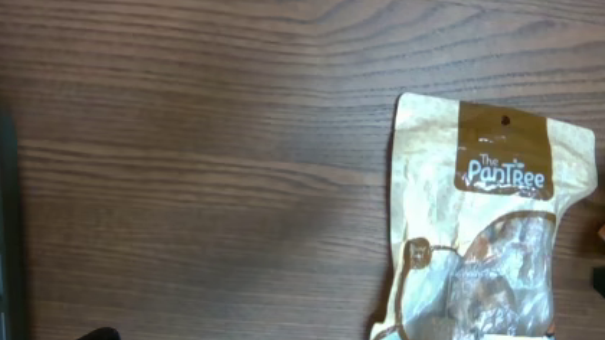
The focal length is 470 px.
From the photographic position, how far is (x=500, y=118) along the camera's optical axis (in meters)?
0.320

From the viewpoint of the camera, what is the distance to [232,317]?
1.137 ft

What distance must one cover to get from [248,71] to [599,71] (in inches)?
10.13

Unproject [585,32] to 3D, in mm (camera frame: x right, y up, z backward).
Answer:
(208, 102, -324)

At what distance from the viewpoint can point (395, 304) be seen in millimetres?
328

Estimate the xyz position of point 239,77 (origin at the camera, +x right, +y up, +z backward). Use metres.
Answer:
(-0.041, 0.063, -0.331)

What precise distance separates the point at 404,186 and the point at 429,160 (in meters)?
0.025

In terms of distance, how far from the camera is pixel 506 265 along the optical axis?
31.1 cm

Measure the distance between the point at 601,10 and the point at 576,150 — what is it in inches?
4.10

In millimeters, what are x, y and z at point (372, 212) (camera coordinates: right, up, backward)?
(52, -31, -338)

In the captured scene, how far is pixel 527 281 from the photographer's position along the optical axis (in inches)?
12.33

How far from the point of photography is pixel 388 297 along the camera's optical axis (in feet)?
1.130

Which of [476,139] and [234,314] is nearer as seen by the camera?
[476,139]

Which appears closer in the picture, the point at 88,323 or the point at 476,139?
the point at 476,139

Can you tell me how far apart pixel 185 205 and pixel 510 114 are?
240 mm

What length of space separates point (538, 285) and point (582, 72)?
16.2 centimetres

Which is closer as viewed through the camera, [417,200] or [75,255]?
[417,200]

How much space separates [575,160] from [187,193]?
280 millimetres

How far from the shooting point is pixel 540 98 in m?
0.328

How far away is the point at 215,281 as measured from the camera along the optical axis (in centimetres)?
34.4

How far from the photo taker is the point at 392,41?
0.327m
